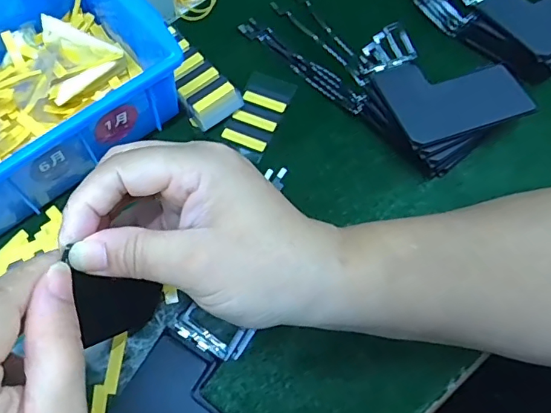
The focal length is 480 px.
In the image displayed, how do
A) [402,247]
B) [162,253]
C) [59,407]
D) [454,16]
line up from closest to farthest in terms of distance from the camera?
[59,407] < [162,253] < [402,247] < [454,16]

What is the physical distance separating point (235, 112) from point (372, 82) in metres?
0.088

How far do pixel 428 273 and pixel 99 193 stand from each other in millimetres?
136

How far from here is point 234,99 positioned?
0.321 meters

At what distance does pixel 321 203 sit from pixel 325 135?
0.164 ft

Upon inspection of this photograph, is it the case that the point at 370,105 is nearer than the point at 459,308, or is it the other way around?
the point at 459,308

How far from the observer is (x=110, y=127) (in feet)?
0.893

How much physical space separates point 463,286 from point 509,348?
5.1 cm

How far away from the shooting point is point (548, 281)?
22.3cm

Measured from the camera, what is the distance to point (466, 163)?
0.318 m

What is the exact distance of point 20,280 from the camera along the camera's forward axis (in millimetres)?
161

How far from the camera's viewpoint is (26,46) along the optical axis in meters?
0.311

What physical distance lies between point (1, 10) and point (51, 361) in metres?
0.257

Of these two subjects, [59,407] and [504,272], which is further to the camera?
[504,272]

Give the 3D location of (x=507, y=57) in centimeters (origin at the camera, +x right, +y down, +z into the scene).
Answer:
(15.0, -10.0, 34.7)

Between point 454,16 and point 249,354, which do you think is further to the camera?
point 454,16

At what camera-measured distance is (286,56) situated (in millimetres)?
347

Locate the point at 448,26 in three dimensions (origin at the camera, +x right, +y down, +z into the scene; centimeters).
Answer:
(11.9, -12.8, 36.2)

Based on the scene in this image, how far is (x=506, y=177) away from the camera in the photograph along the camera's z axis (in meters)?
0.322

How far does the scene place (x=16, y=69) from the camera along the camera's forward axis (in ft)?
1.004

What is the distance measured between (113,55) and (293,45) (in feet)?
0.420

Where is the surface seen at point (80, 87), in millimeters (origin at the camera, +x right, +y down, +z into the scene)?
(-127, -77, 292)

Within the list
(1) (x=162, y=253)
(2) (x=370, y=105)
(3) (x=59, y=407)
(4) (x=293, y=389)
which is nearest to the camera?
(3) (x=59, y=407)
